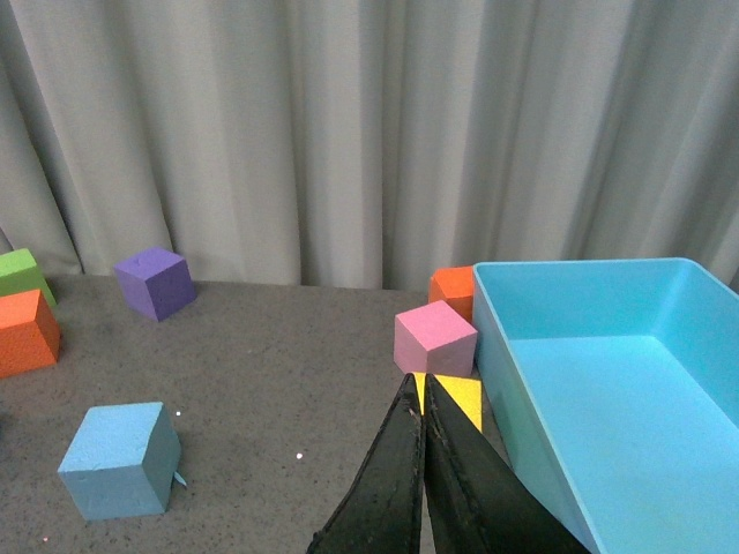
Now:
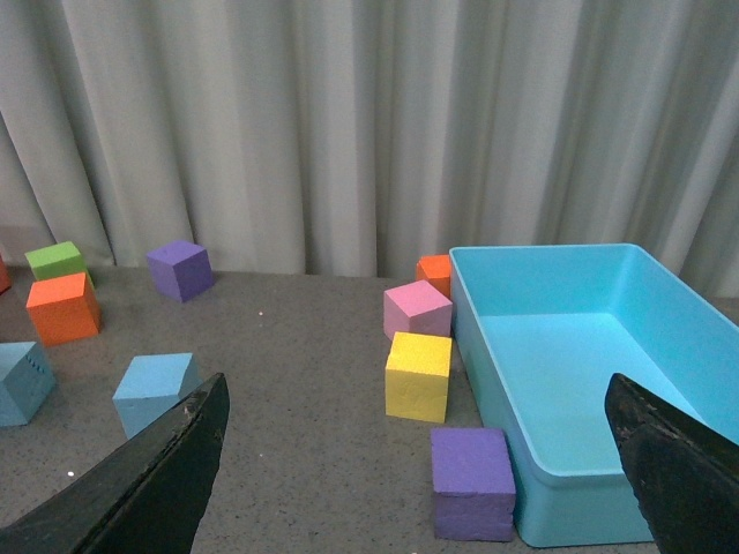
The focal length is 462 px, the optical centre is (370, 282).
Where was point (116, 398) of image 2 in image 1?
[62, 470]
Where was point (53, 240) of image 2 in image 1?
[9, 246]
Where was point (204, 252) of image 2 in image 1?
[183, 262]
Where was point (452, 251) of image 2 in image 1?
[476, 266]
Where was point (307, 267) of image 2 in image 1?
[303, 276]
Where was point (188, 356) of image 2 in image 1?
[158, 405]
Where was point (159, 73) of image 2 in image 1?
[124, 50]
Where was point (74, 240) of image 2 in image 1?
[32, 247]
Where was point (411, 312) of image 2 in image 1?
[429, 344]
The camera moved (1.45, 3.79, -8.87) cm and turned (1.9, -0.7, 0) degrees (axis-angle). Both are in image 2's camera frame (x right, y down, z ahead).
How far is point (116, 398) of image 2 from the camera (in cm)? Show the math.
Match in image 1: (62, 470)
Lens distortion: small
Corrected for the turn = (62, 470) rotated by (-1.9, 0.7, 0) degrees = (66, 486)
Parallax in y = 486 - 398 = 88 px
Pixels from centre = 486 - 282 = 204 px
Depth = (focal length * move down - pixels from centre * move ahead) / parallax = (462 * 3.79 - 204 * (-8.87)) / 88 = (1750.98 - (-1809.48)) / 88 = 3560.46 / 88 = 40.5 cm
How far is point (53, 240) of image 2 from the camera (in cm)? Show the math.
Match in image 1: (9, 246)
Lens distortion: small
Corrected for the turn = (9, 246) rotated by (-1.9, 0.7, 0) degrees = (19, 262)
Parallax in x = 19 - 53 = -34 px
Pixels from centre = 19 - 370 = -351 px
Depth = (focal length * move right - pixels from centre * move ahead) / parallax = (462 * 1.45 - (-351) * (-8.87)) / (-34) = (669.9 - 3113.37) / (-34) = -2443.47 / (-34) = 71.9 cm
